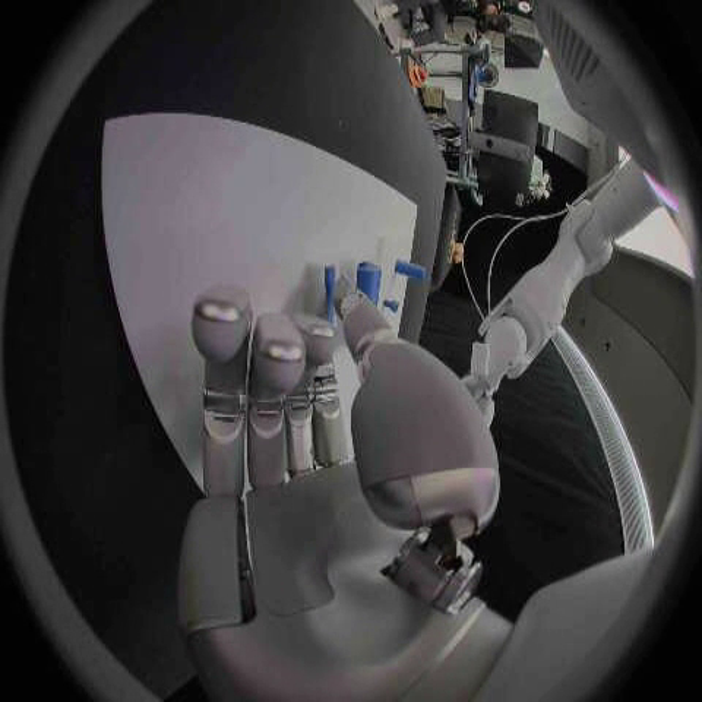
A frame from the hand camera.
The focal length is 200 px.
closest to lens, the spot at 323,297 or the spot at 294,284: The spot at 294,284.
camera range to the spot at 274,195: 9.6 centimeters.
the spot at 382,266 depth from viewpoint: 23.6 centimeters.
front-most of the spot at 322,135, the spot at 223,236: The spot at 223,236.
